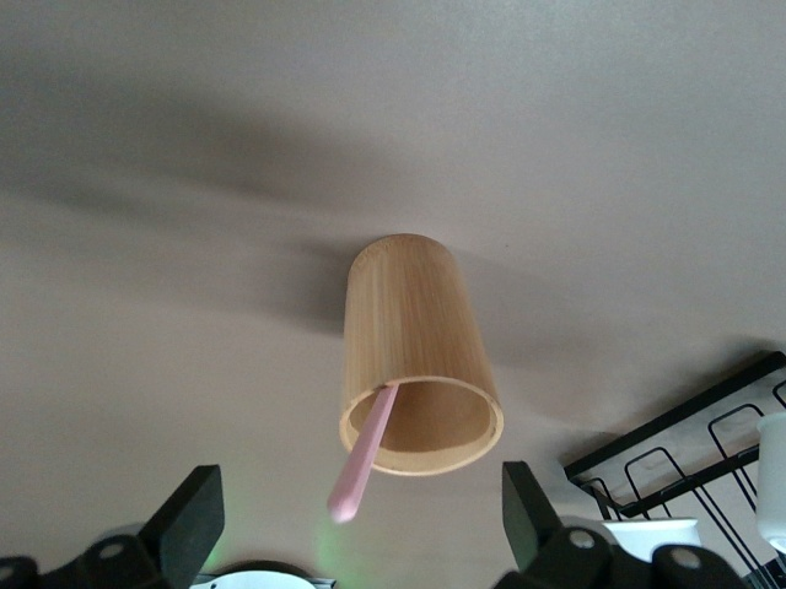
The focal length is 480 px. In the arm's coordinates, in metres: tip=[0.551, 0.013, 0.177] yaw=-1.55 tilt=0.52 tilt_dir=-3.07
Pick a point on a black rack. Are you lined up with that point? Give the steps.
Black rack: pixel (754, 387)
Spot straight below the gripper: (364, 445)
Gap right in the image ≈ 0.327 m
Gap up in the image ≈ -0.163 m (measured parallel to the ground, though from here the point appears above the landing spot)
Image right, in the arm's axes = (cos(yaw), sin(yaw)) = (cos(-1.55), sin(-1.55)) = (0.021, -1.000)
Image up, in the arm's axes = (-sin(yaw), cos(yaw)) = (1.000, 0.021)
Move = gap right × image right + gap up × image up = 0.327 × (0.021, -1.000) + (-0.163) × (1.000, 0.021) = (-0.156, -0.330) m
Goal = tip + move = (0.551, 0.013) + (-0.156, -0.330) = (0.395, -0.317) m
Length of the move = √((-0.156)² + (-0.330)²) = 0.365 m
Lined up (within 0.02 m)? 0.365 ≥ 0.02, so no
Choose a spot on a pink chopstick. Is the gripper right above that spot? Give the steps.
Pink chopstick: pixel (345, 500)
Spot straight below the gripper: (364, 445)
Gap right in the image ≈ -0.005 m
Gap up in the image ≈ 0.020 m (measured parallel to the ground, though from here the point appears below the landing spot)
Image right, in the arm's axes = (cos(yaw), sin(yaw)) = (cos(-1.55), sin(-1.55)) = (0.021, -1.000)
Image up, in the arm's axes = (-sin(yaw), cos(yaw)) = (1.000, 0.021)
Move = gap right × image right + gap up × image up = -0.005 × (0.021, -1.000) + 0.020 × (1.000, 0.021) = (0.020, 0.005) m
Goal = tip + move = (0.551, 0.013) + (0.020, 0.005) = (0.571, 0.018) m
Length of the move = √(0.020² + 0.005²) = 0.021 m
Lined up (within 0.02 m)? 0.021 ≥ 0.02, so no
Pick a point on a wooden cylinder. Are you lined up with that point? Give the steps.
Wooden cylinder: pixel (410, 330)
Spot straight below the gripper: (364, 445)
Gap right in the image ≈ 0.022 m
Gap up in the image ≈ -0.011 m (measured parallel to the ground, though from here the point appears above the landing spot)
Image right, in the arm's axes = (cos(yaw), sin(yaw)) = (cos(-1.55), sin(-1.55)) = (0.021, -1.000)
Image up, in the arm's axes = (-sin(yaw), cos(yaw)) = (1.000, 0.021)
Move = gap right × image right + gap up × image up = 0.022 × (0.021, -1.000) + (-0.011) × (1.000, 0.021) = (-0.011, -0.022) m
Goal = tip + move = (0.551, 0.013) + (-0.011, -0.022) = (0.540, -0.009) m
Length of the move = √((-0.011)² + (-0.022)²) = 0.025 m
Lined up (within 0.02 m)? 0.025 ≥ 0.02, so no
